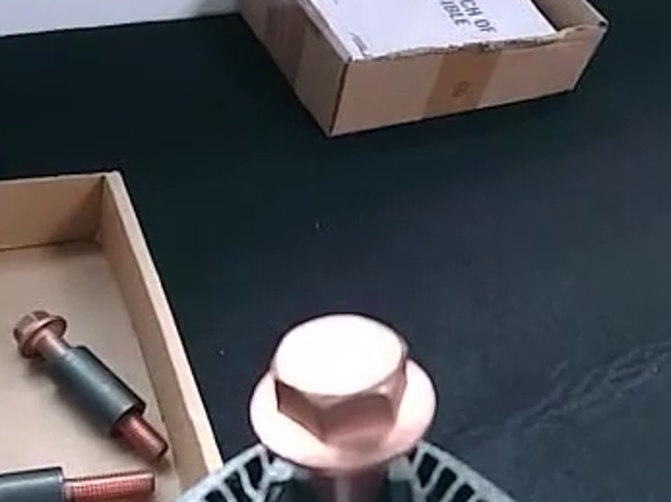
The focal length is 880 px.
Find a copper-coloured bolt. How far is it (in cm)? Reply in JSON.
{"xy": [105, 400], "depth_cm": 36.1}
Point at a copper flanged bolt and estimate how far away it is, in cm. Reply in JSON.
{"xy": [344, 402], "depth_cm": 10.3}
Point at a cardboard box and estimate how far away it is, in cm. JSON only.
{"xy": [351, 95], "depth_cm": 47.9}
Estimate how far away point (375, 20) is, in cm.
53.7
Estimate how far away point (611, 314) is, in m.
0.46
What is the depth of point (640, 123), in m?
0.57
